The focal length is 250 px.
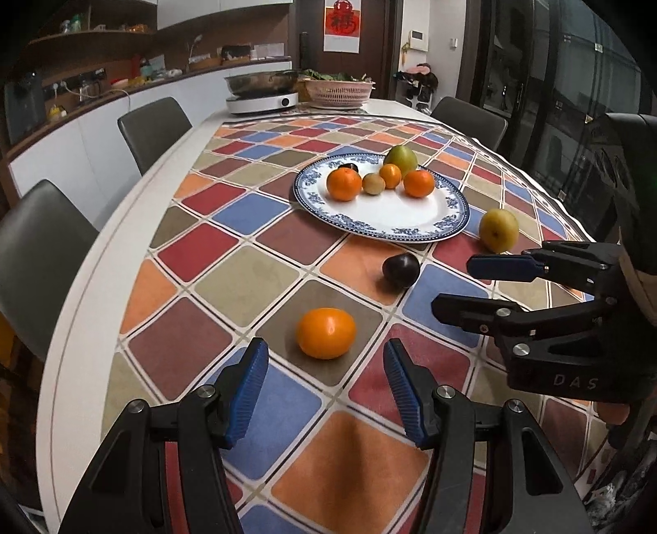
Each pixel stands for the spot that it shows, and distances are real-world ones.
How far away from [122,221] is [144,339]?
0.751 ft

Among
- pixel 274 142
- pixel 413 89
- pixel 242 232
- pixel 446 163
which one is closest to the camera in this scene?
pixel 242 232

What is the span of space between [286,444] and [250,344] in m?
0.065

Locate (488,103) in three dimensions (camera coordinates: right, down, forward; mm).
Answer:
(1453, -1578, 1495)

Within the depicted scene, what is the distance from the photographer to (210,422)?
66 mm

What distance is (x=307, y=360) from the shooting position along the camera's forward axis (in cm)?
15.8

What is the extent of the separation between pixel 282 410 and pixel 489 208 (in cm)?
36.5

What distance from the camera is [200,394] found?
0.240 feet

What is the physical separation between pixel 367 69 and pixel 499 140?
1.945 metres

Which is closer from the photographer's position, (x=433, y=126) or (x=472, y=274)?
(x=472, y=274)

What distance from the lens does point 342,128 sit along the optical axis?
520mm

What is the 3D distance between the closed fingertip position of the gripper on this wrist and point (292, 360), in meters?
0.039

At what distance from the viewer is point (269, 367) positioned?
15.3 cm

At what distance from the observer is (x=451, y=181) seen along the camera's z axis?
0.352m

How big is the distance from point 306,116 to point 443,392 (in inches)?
29.42

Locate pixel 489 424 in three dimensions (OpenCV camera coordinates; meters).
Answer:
(0.055, 0.048, 0.061)

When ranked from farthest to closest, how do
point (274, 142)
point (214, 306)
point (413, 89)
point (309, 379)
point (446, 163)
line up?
point (413, 89)
point (274, 142)
point (446, 163)
point (214, 306)
point (309, 379)

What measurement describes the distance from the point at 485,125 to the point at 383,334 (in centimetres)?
87.6

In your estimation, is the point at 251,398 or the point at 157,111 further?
the point at 157,111

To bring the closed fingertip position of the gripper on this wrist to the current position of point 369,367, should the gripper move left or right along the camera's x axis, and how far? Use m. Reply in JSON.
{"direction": "right", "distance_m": 0.028}

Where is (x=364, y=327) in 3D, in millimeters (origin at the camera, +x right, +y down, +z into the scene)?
(27, 34, 175)

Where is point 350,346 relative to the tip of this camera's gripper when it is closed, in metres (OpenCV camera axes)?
(0.016, 0.010, 0.034)

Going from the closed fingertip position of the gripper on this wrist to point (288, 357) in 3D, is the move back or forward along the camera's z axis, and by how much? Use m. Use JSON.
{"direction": "forward", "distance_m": 0.027}

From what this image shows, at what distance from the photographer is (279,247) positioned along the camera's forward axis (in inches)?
9.06

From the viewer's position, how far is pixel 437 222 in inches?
10.01

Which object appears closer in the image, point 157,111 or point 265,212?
point 265,212

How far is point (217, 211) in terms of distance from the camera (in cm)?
27.2
